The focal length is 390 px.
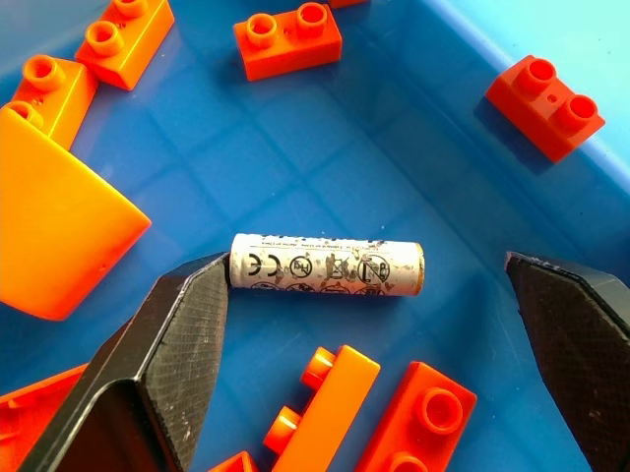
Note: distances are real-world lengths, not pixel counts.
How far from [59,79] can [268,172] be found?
0.07 m

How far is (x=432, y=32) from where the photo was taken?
13.7 centimetres

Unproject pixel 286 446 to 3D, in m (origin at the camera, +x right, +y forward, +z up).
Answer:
(-0.005, 0.086, -0.047)

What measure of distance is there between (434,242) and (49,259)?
0.325 feet

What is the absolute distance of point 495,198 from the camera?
0.12 m

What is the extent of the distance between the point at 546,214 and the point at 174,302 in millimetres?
110

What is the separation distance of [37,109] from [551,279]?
14.1cm

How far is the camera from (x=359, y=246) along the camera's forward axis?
3.94 inches

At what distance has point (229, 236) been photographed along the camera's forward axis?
0.371 feet

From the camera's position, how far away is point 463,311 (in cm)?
10.8

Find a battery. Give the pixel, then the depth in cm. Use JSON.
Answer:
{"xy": [327, 266], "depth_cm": 9.7}

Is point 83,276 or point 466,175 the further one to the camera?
point 466,175

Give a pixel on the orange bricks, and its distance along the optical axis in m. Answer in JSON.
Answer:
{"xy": [287, 38], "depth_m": 0.125}

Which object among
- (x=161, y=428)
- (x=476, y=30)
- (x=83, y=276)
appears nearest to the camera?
(x=161, y=428)

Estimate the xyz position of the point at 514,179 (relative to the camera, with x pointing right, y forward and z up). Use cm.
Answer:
(6.4, 12.1, 1.8)

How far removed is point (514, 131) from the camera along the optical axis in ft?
0.41

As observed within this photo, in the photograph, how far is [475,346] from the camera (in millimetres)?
105

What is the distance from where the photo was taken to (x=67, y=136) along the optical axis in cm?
11.7

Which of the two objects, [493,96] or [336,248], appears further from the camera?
[493,96]
